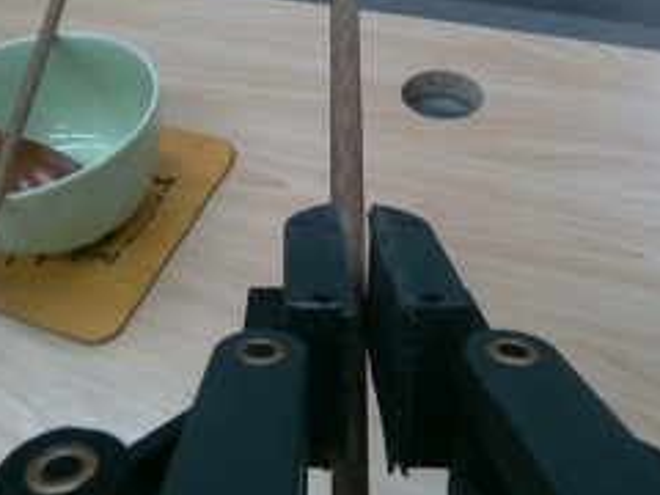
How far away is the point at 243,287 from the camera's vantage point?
0.277 metres

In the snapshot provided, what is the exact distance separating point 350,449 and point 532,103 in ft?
1.060

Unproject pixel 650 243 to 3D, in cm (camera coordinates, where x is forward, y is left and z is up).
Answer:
(29.1, -15.2, 0.2)

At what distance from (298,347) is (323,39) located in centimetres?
37.2

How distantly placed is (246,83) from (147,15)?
0.409 feet

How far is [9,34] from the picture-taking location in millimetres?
424

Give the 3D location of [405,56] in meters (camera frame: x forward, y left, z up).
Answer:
(0.394, -0.050, 0.128)

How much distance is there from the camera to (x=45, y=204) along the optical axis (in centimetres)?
22.8

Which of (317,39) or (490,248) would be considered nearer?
(490,248)

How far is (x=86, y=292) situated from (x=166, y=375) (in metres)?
0.059

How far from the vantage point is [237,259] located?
28.7 cm

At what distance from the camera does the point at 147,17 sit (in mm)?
433

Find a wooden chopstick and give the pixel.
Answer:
(347, 64)

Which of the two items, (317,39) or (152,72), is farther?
(317,39)

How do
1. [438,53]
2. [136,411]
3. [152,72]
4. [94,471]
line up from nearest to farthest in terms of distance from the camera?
[94,471], [136,411], [152,72], [438,53]

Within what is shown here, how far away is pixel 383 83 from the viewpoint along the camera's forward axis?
37.5cm

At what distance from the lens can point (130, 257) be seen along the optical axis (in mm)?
285

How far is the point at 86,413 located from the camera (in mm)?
238
